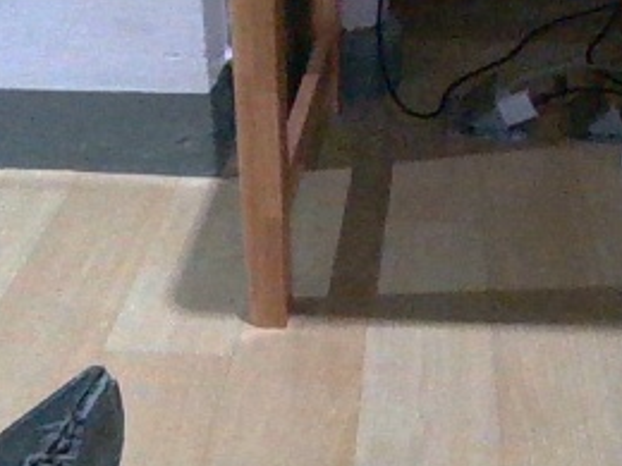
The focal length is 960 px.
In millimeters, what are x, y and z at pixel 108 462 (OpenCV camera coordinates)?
(-20, 23, 100)

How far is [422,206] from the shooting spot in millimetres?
1120

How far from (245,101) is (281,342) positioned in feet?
0.796

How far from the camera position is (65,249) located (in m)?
1.090

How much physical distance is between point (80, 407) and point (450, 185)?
1.088 meters

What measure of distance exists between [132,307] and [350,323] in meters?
0.222

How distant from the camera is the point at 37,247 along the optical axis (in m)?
1.099

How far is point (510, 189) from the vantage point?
114.6 centimetres

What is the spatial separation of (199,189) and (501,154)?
38.6 centimetres

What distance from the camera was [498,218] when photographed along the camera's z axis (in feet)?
3.590

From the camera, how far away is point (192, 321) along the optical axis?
37.77 inches

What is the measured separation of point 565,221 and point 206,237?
1.346 ft

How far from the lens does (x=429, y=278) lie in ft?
3.278

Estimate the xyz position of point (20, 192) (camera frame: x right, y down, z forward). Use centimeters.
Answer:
(-35.2, -5.0, 120.9)

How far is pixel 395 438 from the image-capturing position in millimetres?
809

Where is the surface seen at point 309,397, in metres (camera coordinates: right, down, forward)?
(0.001, 0.146, 0.856)

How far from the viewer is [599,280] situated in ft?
3.243

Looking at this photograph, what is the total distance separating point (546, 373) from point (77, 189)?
2.056ft
